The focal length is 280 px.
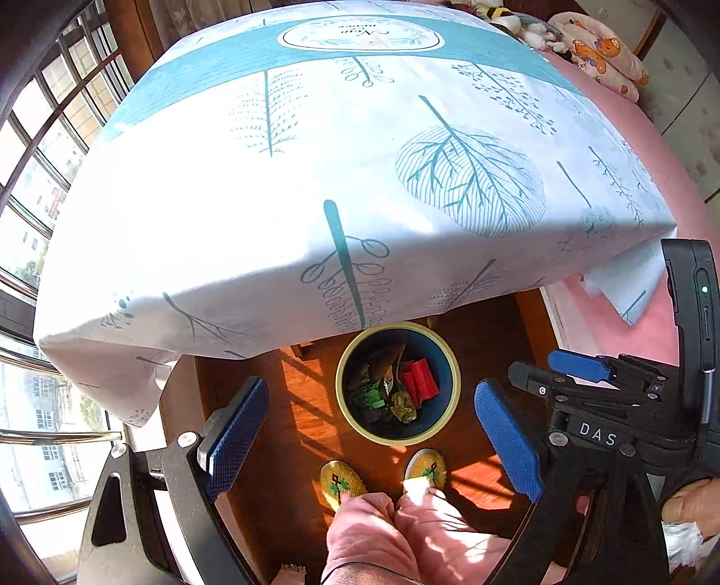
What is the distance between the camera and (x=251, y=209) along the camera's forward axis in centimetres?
13.5

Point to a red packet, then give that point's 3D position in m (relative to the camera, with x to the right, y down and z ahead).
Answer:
[420, 382], at (0.110, 0.161, 0.602)

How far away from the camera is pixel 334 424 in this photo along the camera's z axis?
28.80 inches

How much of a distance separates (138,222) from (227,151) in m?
0.076

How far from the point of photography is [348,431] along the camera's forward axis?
2.391 feet

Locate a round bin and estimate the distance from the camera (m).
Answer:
(453, 370), 0.522 m

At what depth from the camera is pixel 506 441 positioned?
0.088 metres

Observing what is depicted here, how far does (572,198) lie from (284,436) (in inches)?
31.82

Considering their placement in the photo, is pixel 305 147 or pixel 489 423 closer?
pixel 489 423

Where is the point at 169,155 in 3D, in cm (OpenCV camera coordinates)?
(-15.1, -11.6, 14.5)

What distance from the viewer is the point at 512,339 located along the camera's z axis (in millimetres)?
828

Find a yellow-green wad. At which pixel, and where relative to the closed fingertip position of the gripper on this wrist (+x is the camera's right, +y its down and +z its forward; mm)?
(403, 408), offset (74, 185, 469)

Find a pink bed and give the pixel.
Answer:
[638,135]

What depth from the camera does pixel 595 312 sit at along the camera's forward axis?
386 millimetres

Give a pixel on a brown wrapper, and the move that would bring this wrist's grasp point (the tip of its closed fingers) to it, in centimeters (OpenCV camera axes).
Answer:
[387, 360], offset (3.7, 7.6, 47.8)

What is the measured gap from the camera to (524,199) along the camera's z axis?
0.491 ft

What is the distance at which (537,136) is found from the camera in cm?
17.5

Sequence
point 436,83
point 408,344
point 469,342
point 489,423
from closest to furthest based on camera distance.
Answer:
point 489,423 < point 436,83 < point 408,344 < point 469,342

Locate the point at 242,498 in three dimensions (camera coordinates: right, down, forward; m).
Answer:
(-0.384, 0.564, 0.634)

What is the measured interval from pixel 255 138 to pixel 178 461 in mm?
184

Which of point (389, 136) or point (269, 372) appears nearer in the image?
point (389, 136)

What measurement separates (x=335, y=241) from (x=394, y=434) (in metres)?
0.528
